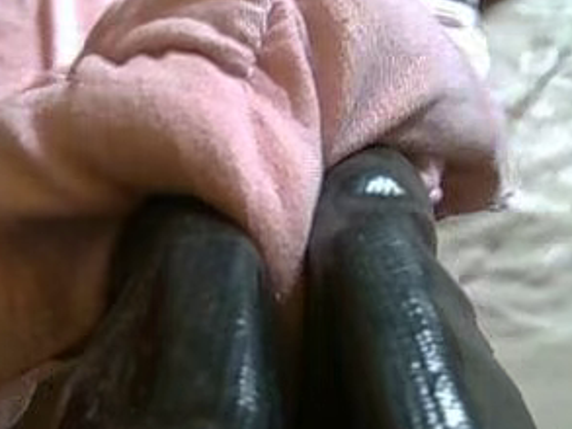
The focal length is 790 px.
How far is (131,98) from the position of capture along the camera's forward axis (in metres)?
0.076

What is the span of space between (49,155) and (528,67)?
1.618ft

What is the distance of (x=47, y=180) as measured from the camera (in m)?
0.079

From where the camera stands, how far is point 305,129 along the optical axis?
0.280 feet

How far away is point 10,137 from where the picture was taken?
0.079 metres

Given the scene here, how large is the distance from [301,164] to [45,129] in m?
0.026

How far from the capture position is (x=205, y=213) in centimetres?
6.9

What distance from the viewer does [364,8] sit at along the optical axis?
3.93 inches

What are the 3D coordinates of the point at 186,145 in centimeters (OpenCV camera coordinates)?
(-1.0, -0.6, 7.4)

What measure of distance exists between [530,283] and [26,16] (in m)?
0.361

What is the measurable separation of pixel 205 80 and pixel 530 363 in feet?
1.131

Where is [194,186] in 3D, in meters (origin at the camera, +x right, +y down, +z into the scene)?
(-0.009, -0.003, 0.073)

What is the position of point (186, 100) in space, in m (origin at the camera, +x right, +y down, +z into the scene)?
(-0.010, -0.011, 0.077)

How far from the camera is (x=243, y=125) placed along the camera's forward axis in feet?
0.257

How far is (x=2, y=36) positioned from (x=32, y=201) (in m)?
0.468

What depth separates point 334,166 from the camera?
8.7 cm

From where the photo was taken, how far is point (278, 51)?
3.54 inches
